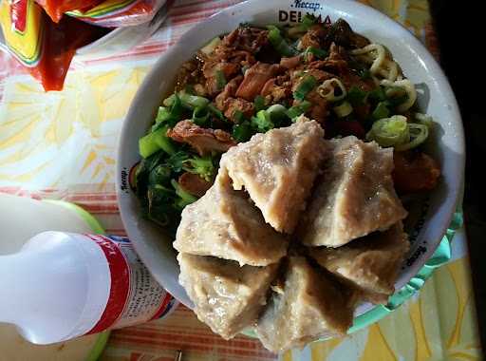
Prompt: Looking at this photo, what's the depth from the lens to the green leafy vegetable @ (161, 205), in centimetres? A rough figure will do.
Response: Approximately 45 cm

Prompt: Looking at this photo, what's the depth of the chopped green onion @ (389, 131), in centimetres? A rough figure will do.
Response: Approximately 41 cm

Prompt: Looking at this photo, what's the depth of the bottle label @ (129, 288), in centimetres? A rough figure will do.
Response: Approximately 42 cm

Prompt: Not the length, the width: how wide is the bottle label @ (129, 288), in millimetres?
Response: Approximately 52 mm

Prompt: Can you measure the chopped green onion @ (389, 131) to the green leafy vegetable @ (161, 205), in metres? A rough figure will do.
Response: Approximately 0.14 m

